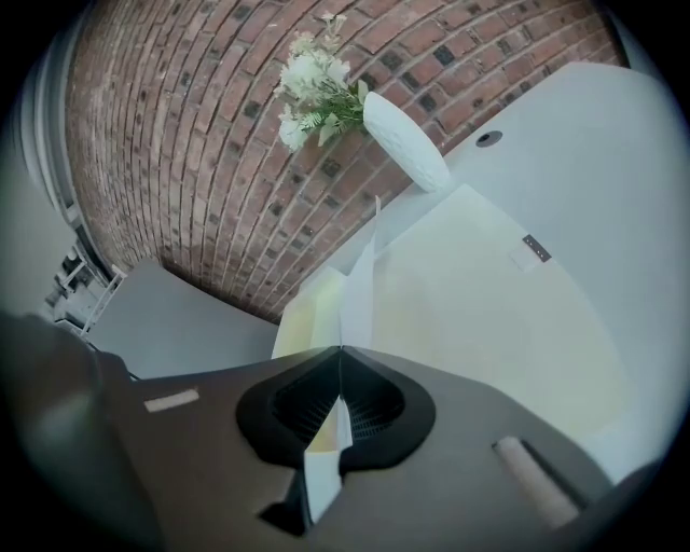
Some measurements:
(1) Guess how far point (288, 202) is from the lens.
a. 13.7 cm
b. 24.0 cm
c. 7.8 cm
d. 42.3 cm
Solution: d.
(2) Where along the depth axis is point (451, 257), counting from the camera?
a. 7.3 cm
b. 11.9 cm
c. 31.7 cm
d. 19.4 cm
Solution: d.
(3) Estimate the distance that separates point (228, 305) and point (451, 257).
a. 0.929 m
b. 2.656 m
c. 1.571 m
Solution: a.
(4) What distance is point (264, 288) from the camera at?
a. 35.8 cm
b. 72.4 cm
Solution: b.
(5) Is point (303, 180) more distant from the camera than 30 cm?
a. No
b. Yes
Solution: b.
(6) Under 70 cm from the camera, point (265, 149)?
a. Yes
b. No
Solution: a.
